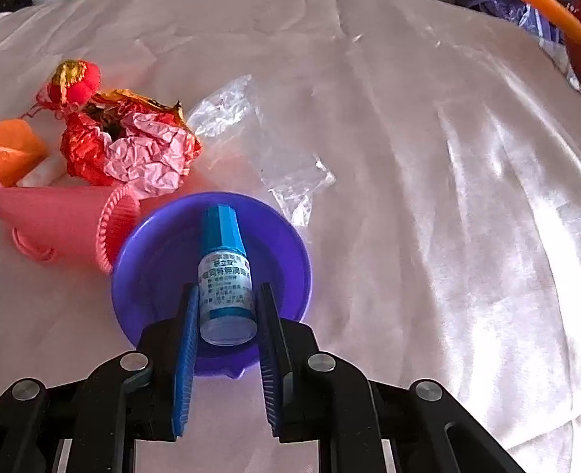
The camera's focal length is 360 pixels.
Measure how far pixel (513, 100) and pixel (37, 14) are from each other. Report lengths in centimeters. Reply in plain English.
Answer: Somewhere around 51.7 centimeters.
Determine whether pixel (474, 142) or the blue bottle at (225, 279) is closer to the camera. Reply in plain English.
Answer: Looks like the blue bottle at (225, 279).
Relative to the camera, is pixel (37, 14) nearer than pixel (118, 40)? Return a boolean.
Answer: false
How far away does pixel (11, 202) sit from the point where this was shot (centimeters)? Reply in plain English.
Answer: 12.4 centimeters from the camera.
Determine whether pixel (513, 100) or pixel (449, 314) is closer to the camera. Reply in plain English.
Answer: Pixel (449, 314) sits closer.
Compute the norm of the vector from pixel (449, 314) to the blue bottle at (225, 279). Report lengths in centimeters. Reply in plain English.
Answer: 9.8 centimeters or so.
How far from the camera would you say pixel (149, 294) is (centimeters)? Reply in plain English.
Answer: Roughly 13.5 centimeters.
